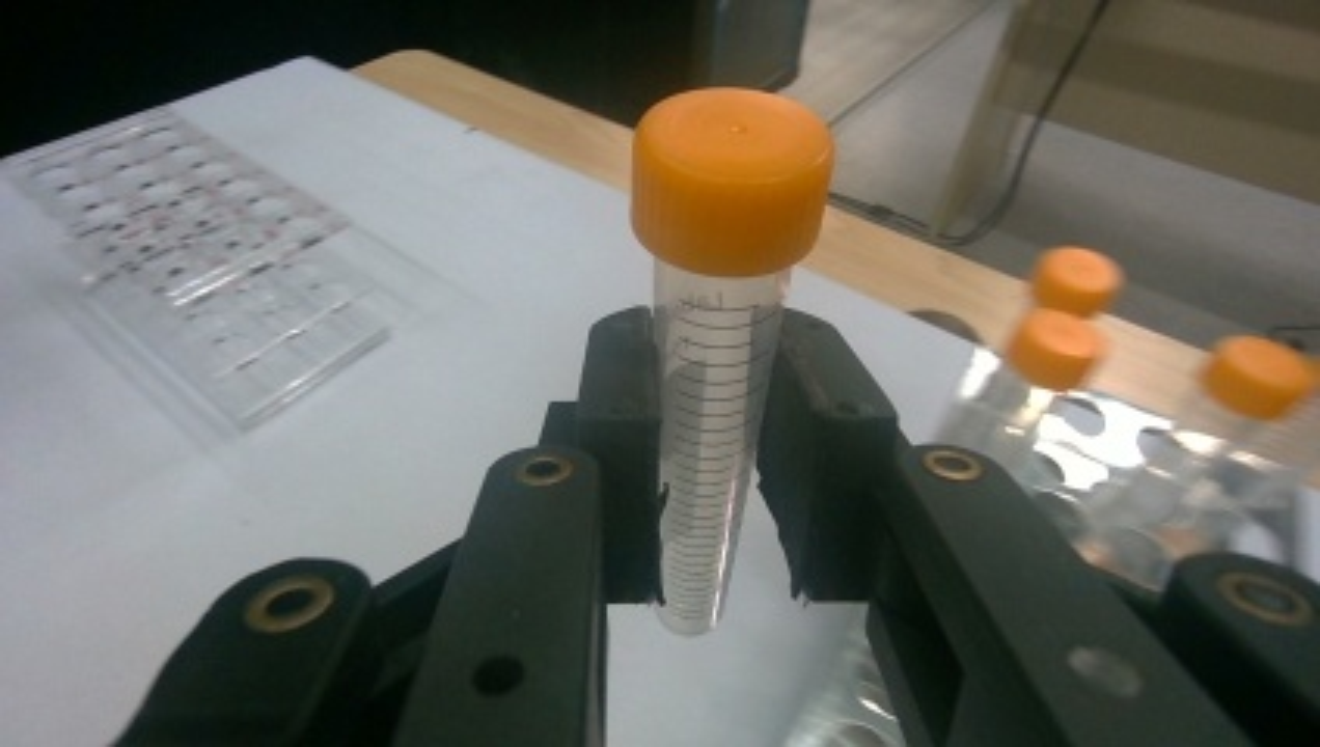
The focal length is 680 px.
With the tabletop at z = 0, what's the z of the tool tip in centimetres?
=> 15.6 centimeters
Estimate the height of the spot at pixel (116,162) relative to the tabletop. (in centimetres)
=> 7.0 centimeters
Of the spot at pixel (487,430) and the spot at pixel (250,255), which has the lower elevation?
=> The spot at pixel (487,430)
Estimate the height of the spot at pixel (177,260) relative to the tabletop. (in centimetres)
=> 6.9 centimeters
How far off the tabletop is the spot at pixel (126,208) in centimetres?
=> 6.9 centimeters
